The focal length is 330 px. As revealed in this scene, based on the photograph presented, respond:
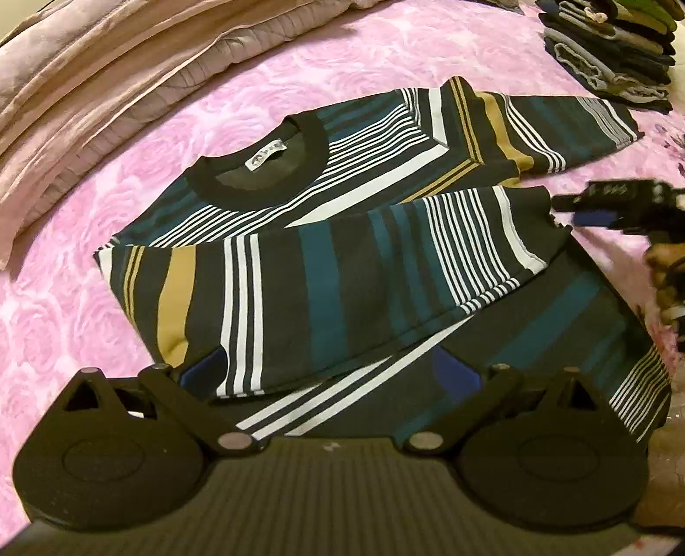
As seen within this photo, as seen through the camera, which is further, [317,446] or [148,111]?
[148,111]

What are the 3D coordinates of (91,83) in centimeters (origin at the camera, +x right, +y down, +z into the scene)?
(-33.4, -26.7, 28.0)

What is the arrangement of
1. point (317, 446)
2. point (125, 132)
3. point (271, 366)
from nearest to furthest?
1. point (317, 446)
2. point (271, 366)
3. point (125, 132)

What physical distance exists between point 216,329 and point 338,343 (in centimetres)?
10.5

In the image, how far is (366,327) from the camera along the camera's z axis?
26.1 cm

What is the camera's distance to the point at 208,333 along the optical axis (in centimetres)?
26.0

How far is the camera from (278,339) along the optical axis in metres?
0.258

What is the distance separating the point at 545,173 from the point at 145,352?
481 mm

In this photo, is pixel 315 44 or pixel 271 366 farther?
pixel 315 44

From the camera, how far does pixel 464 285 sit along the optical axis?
0.895 feet

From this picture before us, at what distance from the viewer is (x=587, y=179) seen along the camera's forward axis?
1.071ft

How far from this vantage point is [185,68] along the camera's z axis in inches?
14.59

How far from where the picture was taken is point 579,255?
0.278 meters

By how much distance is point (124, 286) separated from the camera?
0.274 meters

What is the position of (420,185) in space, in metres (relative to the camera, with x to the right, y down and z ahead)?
(0.080, -0.094, 0.316)

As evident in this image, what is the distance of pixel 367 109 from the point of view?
0.361m

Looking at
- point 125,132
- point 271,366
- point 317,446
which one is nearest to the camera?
point 317,446

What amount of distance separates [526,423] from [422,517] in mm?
36

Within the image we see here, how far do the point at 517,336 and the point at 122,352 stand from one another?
0.369 m

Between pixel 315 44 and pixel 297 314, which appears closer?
pixel 297 314

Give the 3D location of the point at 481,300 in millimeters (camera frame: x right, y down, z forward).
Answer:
(121, 19, 267)

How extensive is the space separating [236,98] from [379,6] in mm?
424

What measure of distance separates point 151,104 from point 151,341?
0.352 meters
